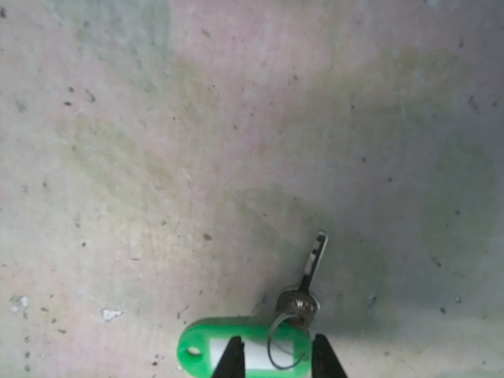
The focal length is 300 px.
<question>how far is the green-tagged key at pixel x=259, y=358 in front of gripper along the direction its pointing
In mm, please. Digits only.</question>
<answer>6</answer>
